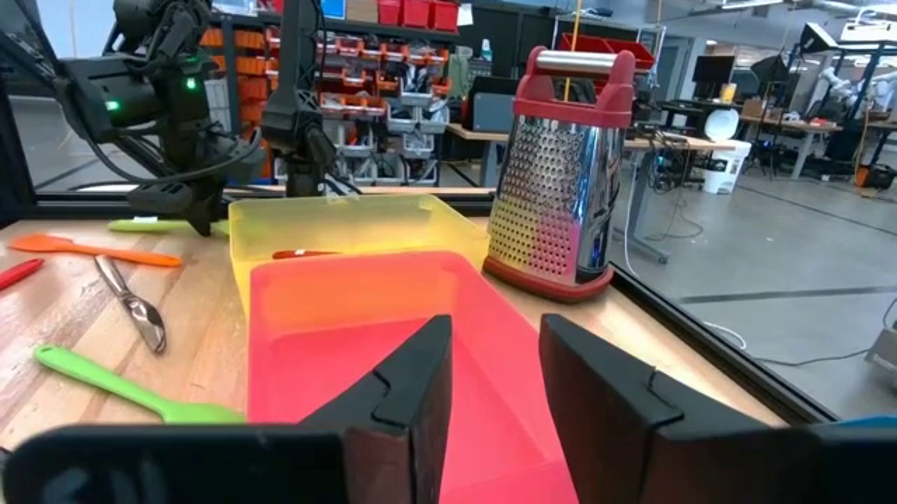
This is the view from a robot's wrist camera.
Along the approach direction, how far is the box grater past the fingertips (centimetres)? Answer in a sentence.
Along where the gripper points, the separation between its tips and the box grater is 38.3cm.

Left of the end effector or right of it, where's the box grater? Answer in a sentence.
The lateral correction needed for the box grater is to the right.

